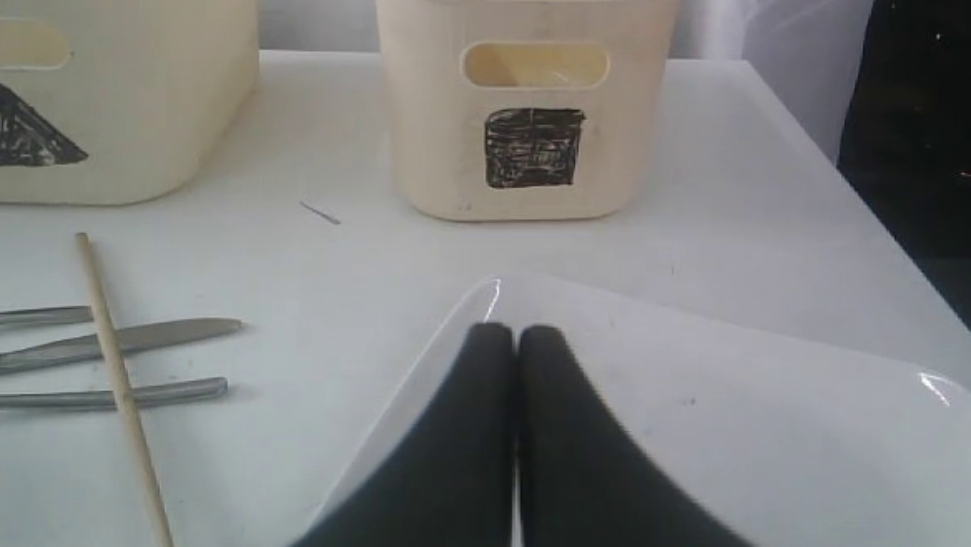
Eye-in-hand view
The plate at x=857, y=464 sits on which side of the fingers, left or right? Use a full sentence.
The plate is positioned to the gripper's right.

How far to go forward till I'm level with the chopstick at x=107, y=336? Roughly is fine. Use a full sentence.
The forward offset of the chopstick at x=107, y=336 from the gripper's fingertips along the tool axis is 22 cm.

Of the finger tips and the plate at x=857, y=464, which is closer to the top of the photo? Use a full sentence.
The finger tips are closer to the top edge than the plate at x=857, y=464.

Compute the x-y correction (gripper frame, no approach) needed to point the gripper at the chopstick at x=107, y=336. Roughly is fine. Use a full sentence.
In the gripper frame, pointing the fingers straight at the chopstick at x=107, y=336 calls for a shift of 18 cm left and 13 cm down.

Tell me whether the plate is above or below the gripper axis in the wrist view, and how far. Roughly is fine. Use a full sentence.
To line the gripper up with the plate in its own frame, it must move 15 cm down.

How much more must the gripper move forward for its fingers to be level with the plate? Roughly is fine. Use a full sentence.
The gripper's remaining advance to be level with the plate is 16 cm.

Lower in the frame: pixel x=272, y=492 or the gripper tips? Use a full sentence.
In the frame, pixel x=272, y=492 appears lower than the gripper tips.

